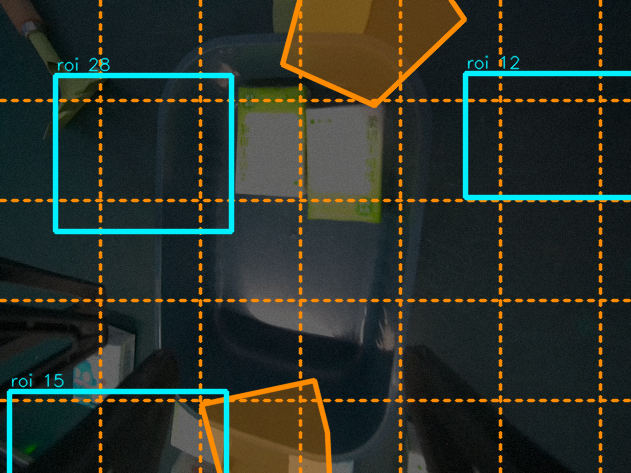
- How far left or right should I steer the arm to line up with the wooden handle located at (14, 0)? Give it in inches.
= 9.8 to the left
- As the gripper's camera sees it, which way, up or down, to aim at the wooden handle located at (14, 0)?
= up
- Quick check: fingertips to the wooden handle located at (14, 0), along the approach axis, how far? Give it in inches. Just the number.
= 9.5
